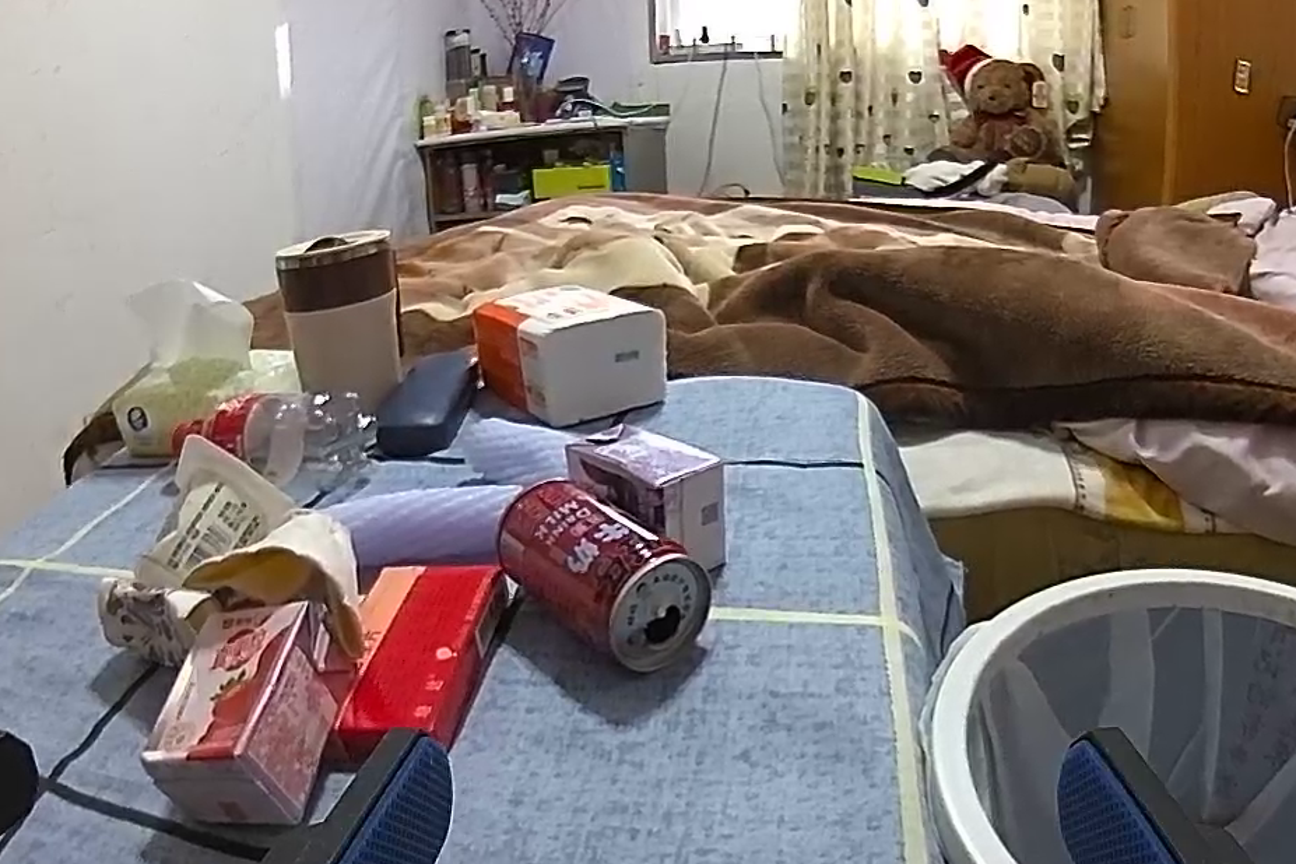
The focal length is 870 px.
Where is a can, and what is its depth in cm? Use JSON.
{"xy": [622, 586], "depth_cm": 30.0}
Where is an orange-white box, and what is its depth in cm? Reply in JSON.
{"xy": [559, 353], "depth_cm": 52.8}
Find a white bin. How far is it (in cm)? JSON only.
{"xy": [1291, 719], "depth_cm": 33.9}
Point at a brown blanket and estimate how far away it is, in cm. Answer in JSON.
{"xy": [972, 315], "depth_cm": 79.1}
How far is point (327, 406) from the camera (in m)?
0.458
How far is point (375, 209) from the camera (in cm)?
223.5
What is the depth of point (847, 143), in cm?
259.6
